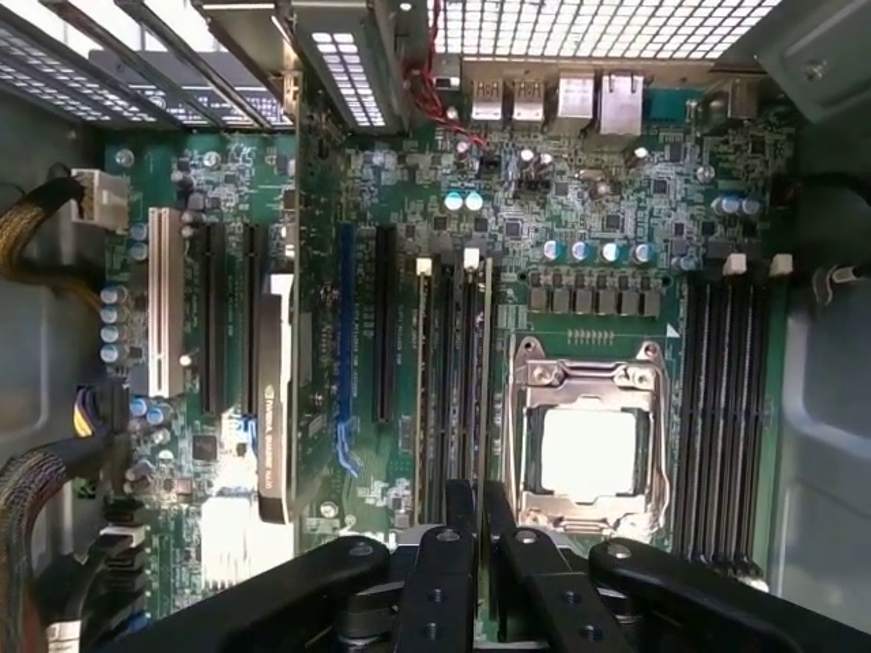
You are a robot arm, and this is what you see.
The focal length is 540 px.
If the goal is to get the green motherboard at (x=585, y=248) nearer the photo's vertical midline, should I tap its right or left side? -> Right
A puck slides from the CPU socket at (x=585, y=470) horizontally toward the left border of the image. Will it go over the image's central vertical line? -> Yes
